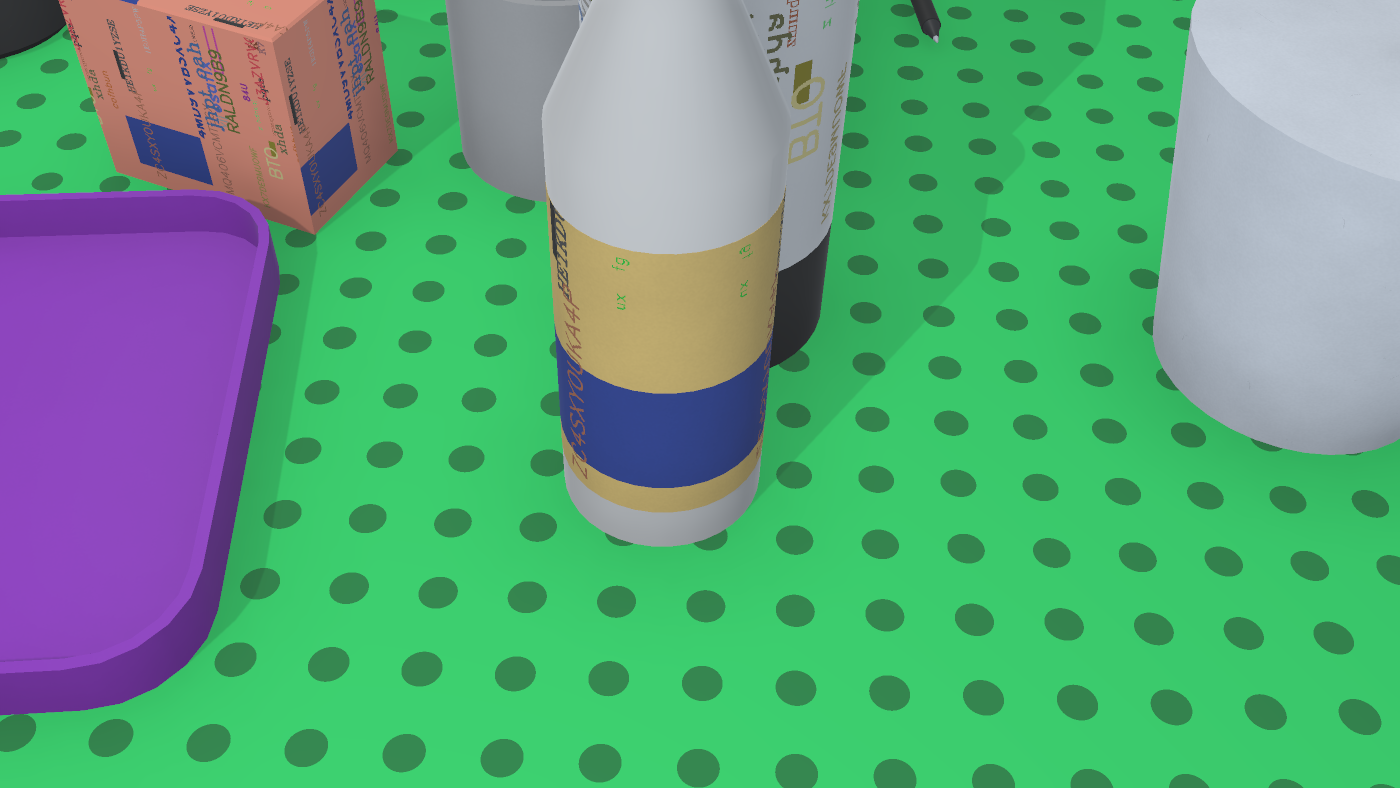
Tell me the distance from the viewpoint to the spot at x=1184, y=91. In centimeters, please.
around 38.3 centimeters
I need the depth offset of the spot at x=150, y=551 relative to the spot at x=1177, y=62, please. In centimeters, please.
around -19.0 centimeters
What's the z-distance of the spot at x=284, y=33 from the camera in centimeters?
around 42.1 centimeters
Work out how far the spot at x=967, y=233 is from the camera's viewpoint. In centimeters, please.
around 48.2 centimeters
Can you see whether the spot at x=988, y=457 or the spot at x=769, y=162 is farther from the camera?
the spot at x=988, y=457
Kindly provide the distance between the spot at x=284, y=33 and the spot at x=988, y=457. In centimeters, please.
around 24.8 centimeters
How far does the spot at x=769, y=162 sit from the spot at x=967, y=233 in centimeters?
around 19.5 centimeters
